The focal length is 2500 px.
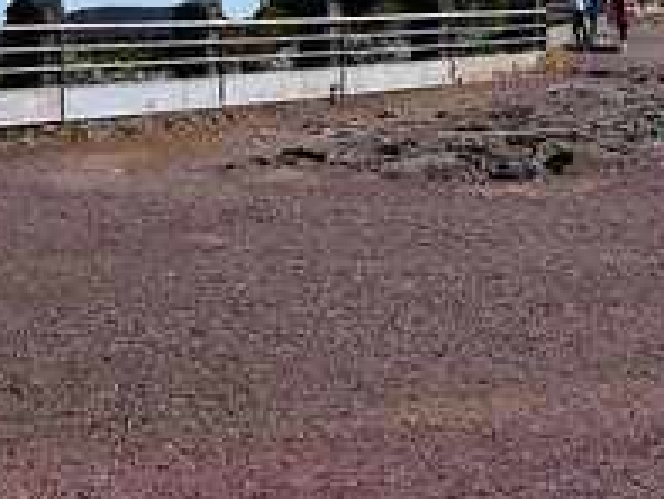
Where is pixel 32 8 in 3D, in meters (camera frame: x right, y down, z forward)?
(-2.21, -1.82, 19.68)

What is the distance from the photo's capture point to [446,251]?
13.5 m

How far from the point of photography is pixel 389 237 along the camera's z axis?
14072mm

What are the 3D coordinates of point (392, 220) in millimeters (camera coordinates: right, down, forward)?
(359, -169, 14917)

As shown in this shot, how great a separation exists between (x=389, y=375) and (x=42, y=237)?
15.3 feet

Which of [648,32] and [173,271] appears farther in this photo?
[648,32]

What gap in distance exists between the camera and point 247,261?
12806mm

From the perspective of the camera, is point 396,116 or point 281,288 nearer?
point 281,288

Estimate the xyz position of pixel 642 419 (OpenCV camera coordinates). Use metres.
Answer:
(1.03, 0.57, 8.36)

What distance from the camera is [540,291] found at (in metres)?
11.8

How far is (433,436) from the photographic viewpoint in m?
8.05

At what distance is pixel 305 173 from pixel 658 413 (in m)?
9.25

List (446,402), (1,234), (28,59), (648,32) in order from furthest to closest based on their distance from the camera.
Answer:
(648,32) > (28,59) > (1,234) > (446,402)

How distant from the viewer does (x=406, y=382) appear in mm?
9105

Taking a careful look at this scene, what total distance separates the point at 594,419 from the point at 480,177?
9115 millimetres

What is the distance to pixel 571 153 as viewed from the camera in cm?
1832

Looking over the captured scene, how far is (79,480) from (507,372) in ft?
8.09

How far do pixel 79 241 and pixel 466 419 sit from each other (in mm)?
5434

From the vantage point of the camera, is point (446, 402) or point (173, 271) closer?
point (446, 402)

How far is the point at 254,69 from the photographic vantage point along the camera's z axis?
952 inches

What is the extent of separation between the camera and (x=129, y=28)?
20.4 m

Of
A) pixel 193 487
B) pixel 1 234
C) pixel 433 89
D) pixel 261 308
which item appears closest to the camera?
pixel 193 487

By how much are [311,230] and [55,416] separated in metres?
6.07
